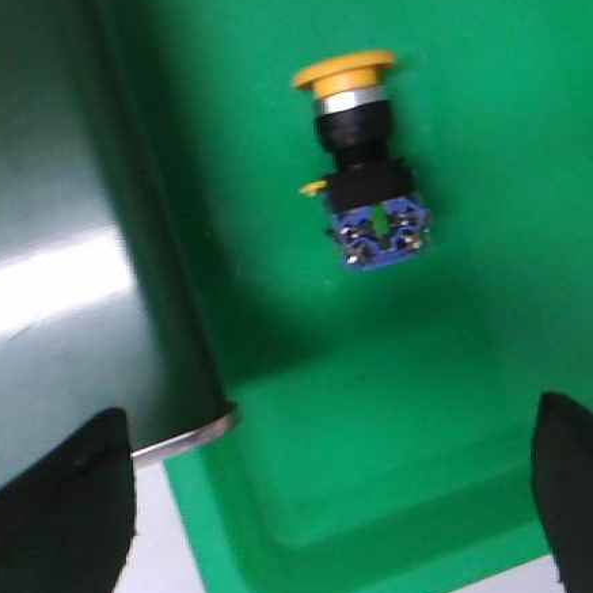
To line the hand up with the green tray at pixel [550, 164], how far left or right, and how far up or down? Answer: right 8.6 centimeters, up 1.6 centimeters
